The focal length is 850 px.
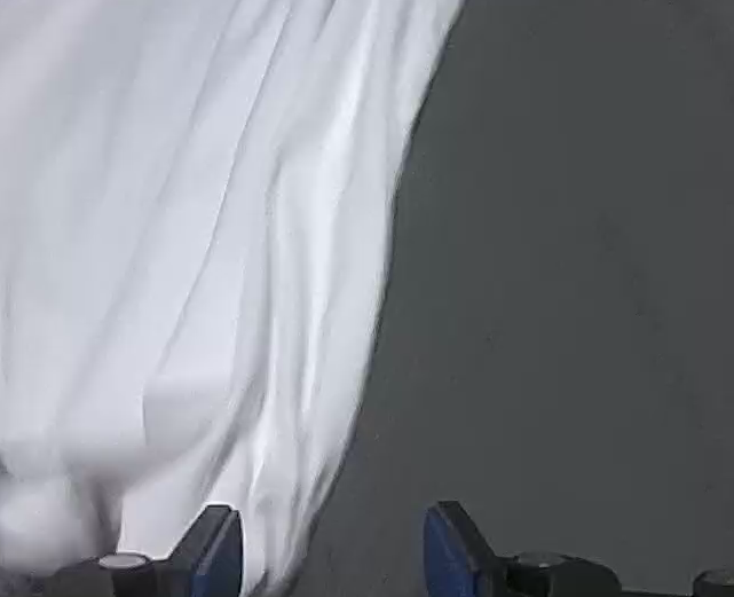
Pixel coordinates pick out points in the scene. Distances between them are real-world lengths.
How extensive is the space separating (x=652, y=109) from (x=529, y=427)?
11.6cm

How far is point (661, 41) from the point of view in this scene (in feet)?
0.906

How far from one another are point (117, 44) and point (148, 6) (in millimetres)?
30

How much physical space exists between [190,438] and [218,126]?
14.2 centimetres

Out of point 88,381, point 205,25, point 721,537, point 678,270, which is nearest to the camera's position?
point 721,537

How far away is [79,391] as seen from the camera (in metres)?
0.283

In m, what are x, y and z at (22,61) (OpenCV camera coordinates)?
(-0.199, -0.140, 0.455)

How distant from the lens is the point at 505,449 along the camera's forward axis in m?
0.214

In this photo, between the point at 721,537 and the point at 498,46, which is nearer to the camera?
the point at 721,537

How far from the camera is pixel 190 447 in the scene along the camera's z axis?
24.6cm

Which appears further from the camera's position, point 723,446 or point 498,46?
point 498,46

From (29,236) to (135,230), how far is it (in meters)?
0.064

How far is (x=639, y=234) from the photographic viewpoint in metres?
0.236

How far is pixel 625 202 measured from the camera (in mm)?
244

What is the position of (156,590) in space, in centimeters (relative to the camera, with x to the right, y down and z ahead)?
(-2.4, 3.4, 9.3)

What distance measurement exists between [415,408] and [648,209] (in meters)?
0.090

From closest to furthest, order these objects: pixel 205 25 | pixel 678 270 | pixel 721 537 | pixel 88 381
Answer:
pixel 721 537, pixel 678 270, pixel 88 381, pixel 205 25

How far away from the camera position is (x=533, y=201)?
0.257 metres

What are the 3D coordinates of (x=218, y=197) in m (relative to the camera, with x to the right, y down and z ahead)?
(-0.055, -0.038, 0.312)

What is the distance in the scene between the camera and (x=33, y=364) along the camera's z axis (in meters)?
0.301

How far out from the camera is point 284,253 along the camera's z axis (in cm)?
28.0

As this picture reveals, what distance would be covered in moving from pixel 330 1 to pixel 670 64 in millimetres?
156

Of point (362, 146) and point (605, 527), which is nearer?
point (605, 527)
